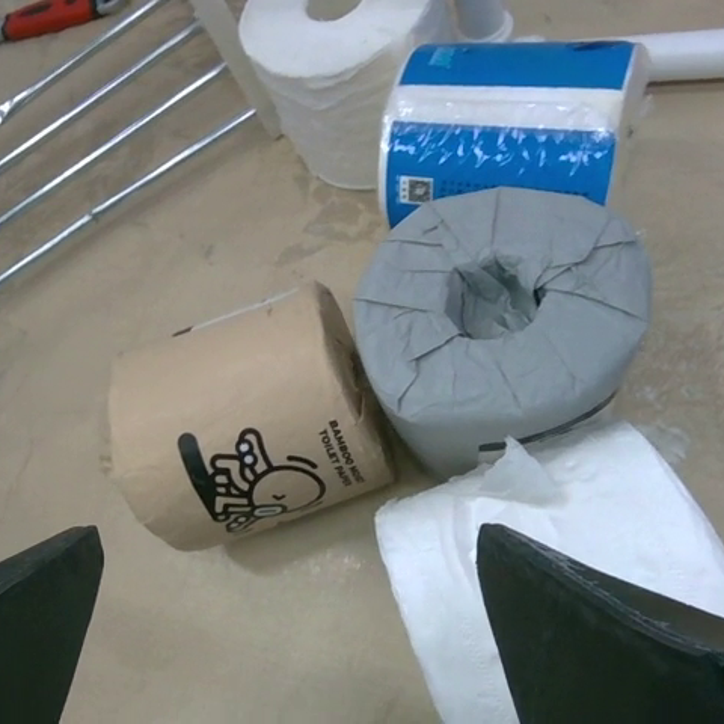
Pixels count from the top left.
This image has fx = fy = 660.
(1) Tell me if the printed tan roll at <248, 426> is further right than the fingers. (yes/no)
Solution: no
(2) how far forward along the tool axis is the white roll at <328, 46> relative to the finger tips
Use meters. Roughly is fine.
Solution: approx. 0.28m
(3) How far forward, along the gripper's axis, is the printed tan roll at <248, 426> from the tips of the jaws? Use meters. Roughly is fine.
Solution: approx. 0.11m
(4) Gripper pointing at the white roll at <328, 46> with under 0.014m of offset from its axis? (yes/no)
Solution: no
